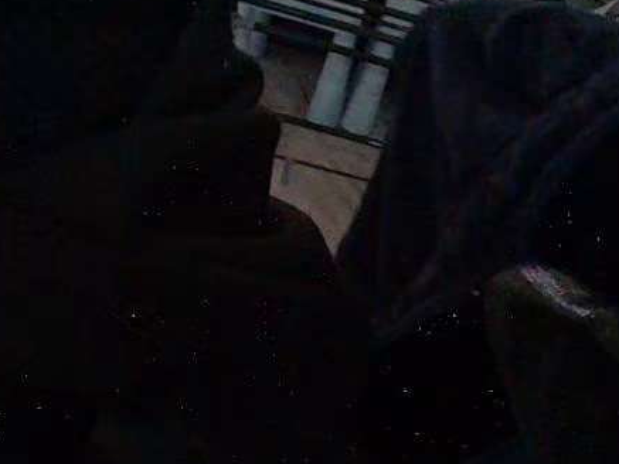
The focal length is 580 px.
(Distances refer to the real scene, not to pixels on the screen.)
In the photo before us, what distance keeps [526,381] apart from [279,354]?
0.123ft

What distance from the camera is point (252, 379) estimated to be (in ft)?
0.252

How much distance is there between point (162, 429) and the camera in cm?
6.9

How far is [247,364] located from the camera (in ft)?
0.252

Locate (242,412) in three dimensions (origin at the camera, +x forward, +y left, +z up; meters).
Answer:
(0.075, 0.009, -0.024)

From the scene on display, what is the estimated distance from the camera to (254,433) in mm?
74

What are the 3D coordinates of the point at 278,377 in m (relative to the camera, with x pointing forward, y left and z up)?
(0.079, 0.004, -0.020)

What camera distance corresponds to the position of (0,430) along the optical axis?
0.063 m

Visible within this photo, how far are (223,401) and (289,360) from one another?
0.035 ft

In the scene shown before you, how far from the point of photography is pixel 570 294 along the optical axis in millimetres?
81

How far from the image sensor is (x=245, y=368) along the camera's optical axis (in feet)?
0.251

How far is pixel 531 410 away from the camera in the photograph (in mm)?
86

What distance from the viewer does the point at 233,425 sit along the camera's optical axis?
2.89 inches

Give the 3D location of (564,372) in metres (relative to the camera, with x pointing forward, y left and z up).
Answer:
(0.078, -0.034, -0.019)
